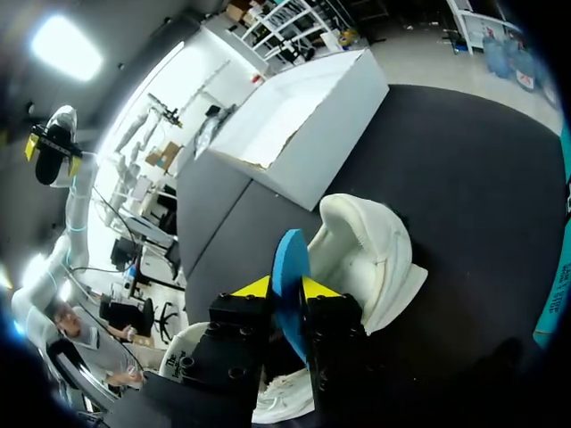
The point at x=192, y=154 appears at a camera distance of 132.9 cm.
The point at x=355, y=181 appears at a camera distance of 24.5 cm.
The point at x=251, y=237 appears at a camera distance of 34.1 cm.
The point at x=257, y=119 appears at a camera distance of 53.7 cm.
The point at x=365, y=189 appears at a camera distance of 22.9 cm.
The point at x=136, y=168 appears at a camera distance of 134.8 cm.
